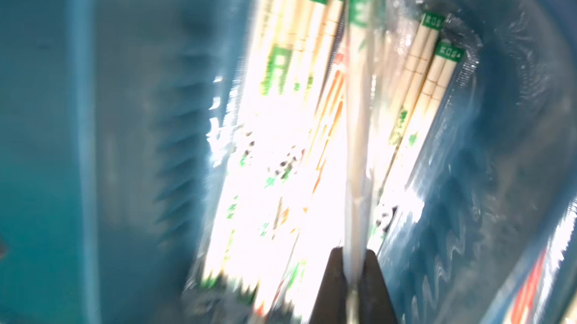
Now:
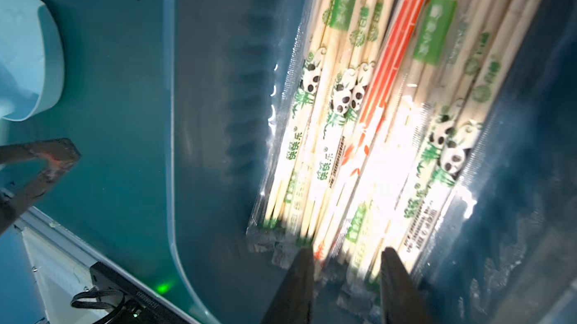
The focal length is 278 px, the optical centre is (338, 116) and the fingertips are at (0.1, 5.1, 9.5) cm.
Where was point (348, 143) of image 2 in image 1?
[286, 203]
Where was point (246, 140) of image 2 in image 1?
[180, 203]
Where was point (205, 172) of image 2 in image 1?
[133, 241]
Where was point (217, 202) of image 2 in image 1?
[149, 268]
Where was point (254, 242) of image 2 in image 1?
[193, 302]
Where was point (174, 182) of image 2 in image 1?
[97, 258]
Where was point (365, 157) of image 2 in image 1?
[303, 216]
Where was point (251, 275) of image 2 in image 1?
out of view
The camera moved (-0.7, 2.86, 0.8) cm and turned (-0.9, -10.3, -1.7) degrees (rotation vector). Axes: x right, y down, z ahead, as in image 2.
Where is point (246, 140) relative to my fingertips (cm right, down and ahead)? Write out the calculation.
Same point in image 1: (180, 203)
Lens distortion: small, but non-square pixels can throw off triangulation
Depth ≈ 16.8 cm
Right of the camera = (x - centre x) * depth / focal length = (246 - 338) * 16.8 / 278 = -5.6 cm
Down from the camera = (y - centre y) * depth / focal length = (140 - 116) * 16.8 / 278 = 1.5 cm
Offset = (right, down, depth) - fingertips = (-5.6, 1.5, 16.8) - (0.1, 5.1, 9.5) = (-5.7, -3.6, 7.3) cm
If I closed now, would that point be between the fingertips? no
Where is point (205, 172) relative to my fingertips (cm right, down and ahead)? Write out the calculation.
Same point in image 1: (133, 241)
Lens distortion: small, but non-square pixels can throw off triangulation
Depth ≈ 15.2 cm
Right of the camera ≈ -7.3 cm
Down from the camera ≈ 2.9 cm
Offset = (right, down, depth) - fingertips = (-7.3, 2.9, 15.2) - (0.1, 5.1, 9.5) = (-7.4, -2.2, 5.7) cm
If I closed now, would that point be between the fingertips? no
